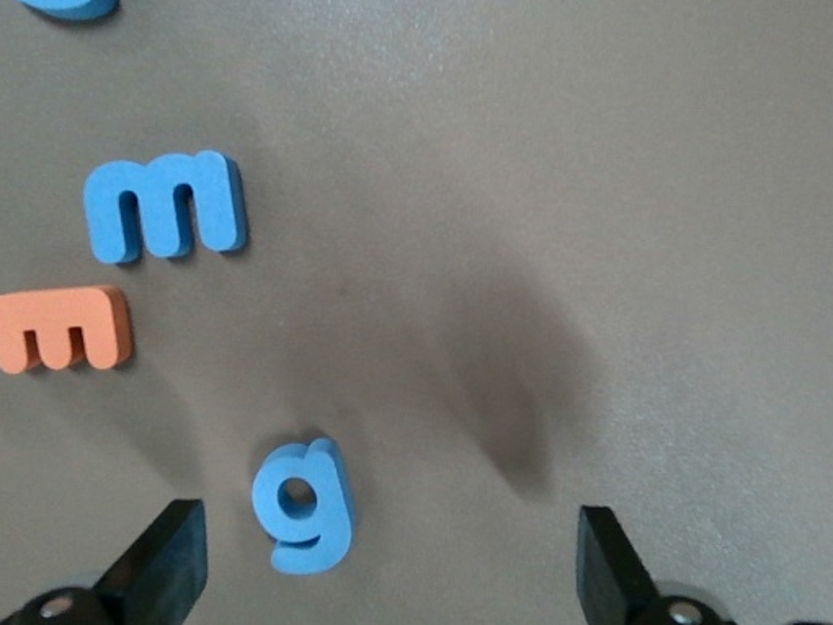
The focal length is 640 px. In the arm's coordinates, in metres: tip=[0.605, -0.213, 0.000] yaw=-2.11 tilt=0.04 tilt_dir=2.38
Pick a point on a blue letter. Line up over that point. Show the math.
Blue letter: at (309, 532)
Where the gripper would land: (394, 524)
Gap right in the picture ≈ -0.021 m
Gap up in the picture ≈ 0.002 m
Picture right, in the arm's axes = (cos(yaw), sin(yaw)) = (cos(-2.11), sin(-2.11)) = (-0.513, -0.858)
Picture up, in the arm's axes = (-sin(yaw), cos(yaw)) = (0.858, -0.513)
Move = gap right · picture right + gap up · picture up = -0.021 · (-0.513, -0.858) + 0.002 · (0.858, -0.513) = (0.012, 0.017) m
Target = tip + move = (0.605, -0.213) + (0.012, 0.017) = (0.617, -0.196) m
Distance to move = √(0.012² + 0.017²) = 0.021 m
Lined up before the move (within 0.02 m)? 0.021 ≥ 0.02, so no
